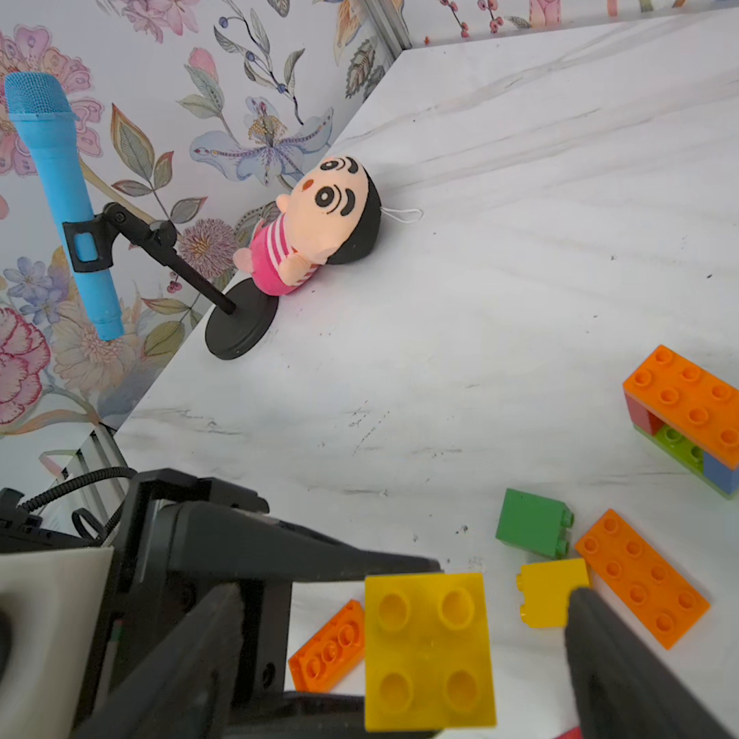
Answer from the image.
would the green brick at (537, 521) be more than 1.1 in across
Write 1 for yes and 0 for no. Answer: 1
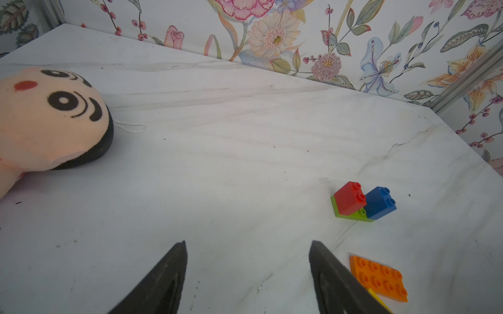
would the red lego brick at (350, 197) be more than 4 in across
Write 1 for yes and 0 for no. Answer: 0
